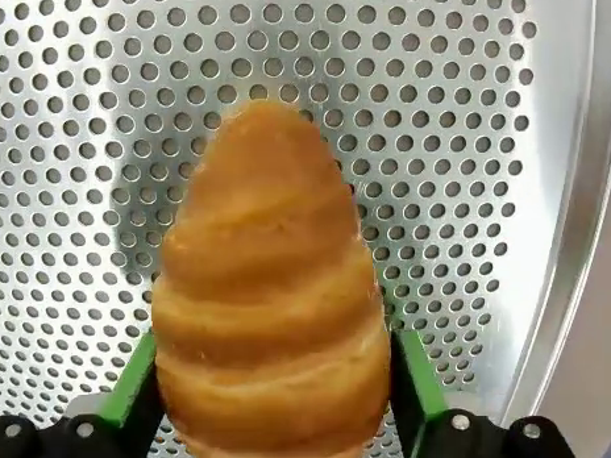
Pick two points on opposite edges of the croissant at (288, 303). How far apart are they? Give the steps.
Physical size ≈ 5.4 cm
Edge pixels: (153, 327), (376, 289)
Size in pixels = √((376 − 153)² + (327 − 289)²) = 226 px
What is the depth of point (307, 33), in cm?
11.8
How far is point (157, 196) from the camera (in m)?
0.13
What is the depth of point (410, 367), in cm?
11.2
